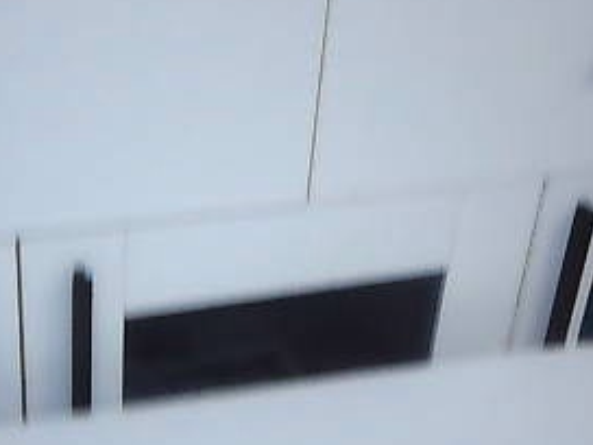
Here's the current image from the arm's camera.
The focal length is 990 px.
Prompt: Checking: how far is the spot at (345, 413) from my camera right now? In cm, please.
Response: From the lens, the spot at (345, 413) is about 67.0 centimeters away.

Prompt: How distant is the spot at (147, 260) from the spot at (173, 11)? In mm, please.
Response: A string stretched from the spot at (173, 11) to the spot at (147, 260) would measure 170 millimeters.

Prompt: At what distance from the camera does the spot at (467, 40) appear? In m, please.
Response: The distance from the camera to the spot at (467, 40) is 0.686 meters.

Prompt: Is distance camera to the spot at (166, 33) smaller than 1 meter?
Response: Yes

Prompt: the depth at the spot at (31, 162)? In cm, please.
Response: Seen from the camera, the spot at (31, 162) lies at a depth of 59.4 centimeters.

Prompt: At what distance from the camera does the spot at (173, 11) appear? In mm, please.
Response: The distance between the lens and the spot at (173, 11) is 589 millimeters.

